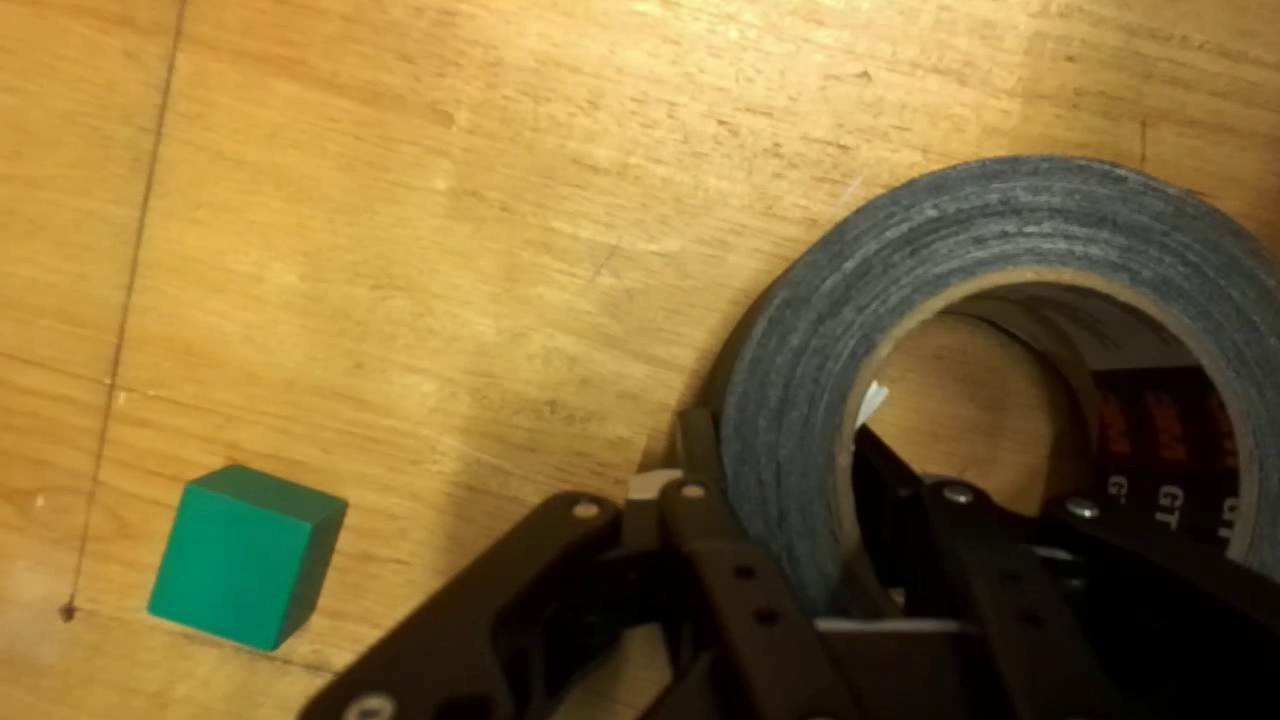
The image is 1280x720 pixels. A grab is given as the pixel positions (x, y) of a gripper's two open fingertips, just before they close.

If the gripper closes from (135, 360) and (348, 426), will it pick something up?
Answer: No

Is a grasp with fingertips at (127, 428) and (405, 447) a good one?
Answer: No

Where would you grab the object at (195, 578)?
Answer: [[159, 512], [367, 581]]

